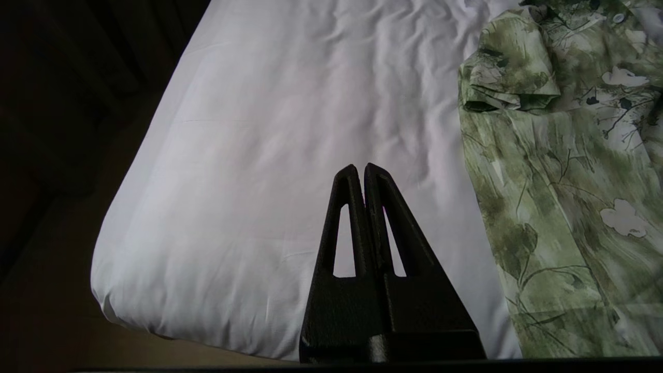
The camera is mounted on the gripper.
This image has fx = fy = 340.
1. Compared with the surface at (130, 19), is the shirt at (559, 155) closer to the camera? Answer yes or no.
Yes
